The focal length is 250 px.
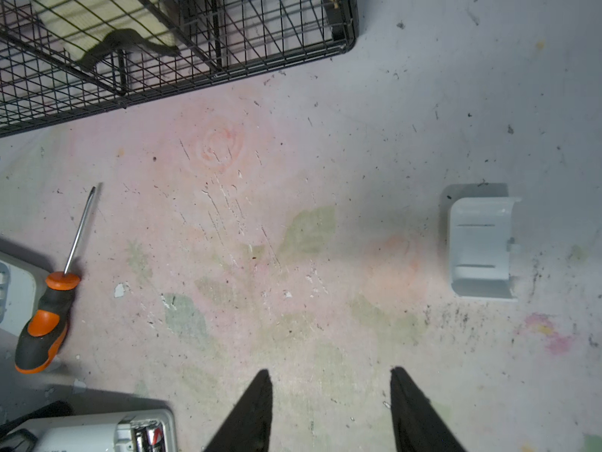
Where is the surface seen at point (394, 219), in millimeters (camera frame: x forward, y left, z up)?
(160, -62, 4)

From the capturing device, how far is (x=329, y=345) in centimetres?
17.3

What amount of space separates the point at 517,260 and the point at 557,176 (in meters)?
0.05

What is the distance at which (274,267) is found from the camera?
18.6 cm

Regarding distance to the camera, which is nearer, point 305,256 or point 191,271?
point 305,256

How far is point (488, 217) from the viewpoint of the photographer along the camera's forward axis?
0.467 ft

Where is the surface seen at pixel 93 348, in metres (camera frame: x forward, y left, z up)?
(0.237, 0.178, -0.100)

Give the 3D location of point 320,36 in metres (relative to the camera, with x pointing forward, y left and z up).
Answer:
(0.172, -0.014, 0.116)

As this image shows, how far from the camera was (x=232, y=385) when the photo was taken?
19.6 cm

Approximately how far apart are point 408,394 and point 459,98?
0.16 metres

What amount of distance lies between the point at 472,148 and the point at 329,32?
115mm

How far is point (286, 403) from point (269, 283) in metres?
0.08

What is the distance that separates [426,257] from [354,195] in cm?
5.9

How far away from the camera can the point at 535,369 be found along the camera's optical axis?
13.5cm

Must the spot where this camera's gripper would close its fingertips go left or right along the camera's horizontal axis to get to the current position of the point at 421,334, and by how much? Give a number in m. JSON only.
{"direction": "right", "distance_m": 0.069}

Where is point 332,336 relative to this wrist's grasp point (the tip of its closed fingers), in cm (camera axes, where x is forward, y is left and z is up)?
(8.1, -1.3, -1.8)

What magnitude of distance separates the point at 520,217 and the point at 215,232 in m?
0.20

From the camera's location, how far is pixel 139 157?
22.1 centimetres

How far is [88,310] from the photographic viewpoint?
0.24 metres

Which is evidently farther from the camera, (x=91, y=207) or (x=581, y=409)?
(x=91, y=207)

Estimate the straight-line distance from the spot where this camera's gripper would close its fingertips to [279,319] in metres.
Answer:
0.10

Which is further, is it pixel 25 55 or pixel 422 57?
pixel 25 55

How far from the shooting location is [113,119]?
22.9 cm

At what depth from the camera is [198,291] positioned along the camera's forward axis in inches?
8.08

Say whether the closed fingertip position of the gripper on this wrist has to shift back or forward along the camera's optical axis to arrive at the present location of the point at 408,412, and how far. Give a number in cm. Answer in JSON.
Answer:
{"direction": "back", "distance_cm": 2.5}
